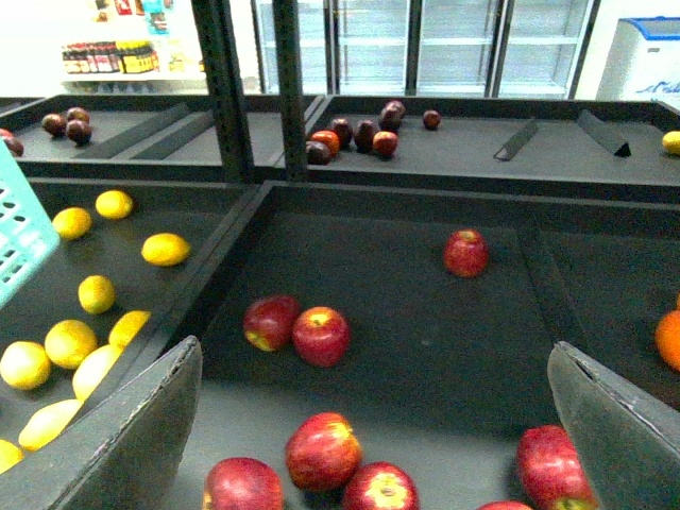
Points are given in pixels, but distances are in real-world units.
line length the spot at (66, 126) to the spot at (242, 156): 85.3 centimeters
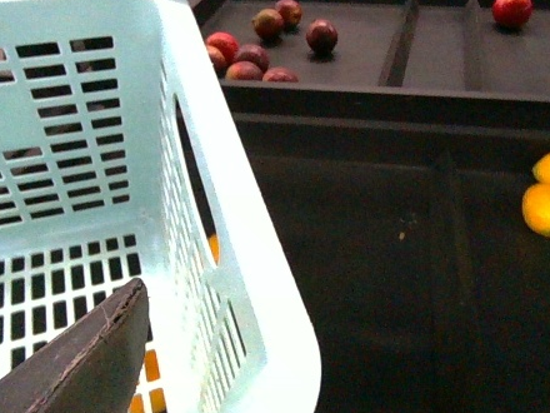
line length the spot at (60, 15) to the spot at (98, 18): 2.0 centimeters
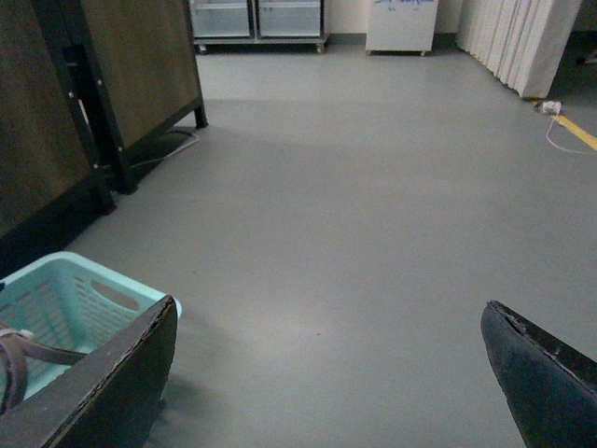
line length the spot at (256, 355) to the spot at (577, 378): 69.4 centimeters
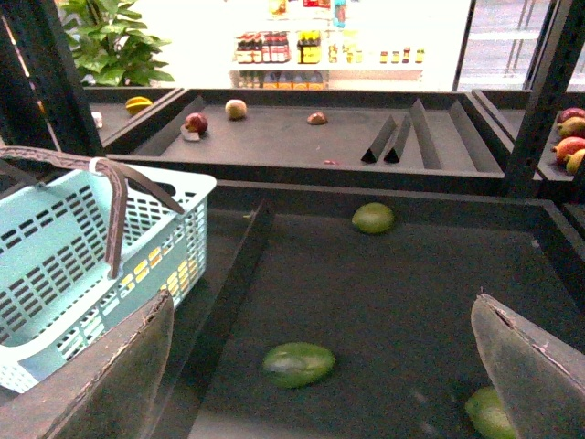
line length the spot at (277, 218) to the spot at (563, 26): 64.6 centimeters
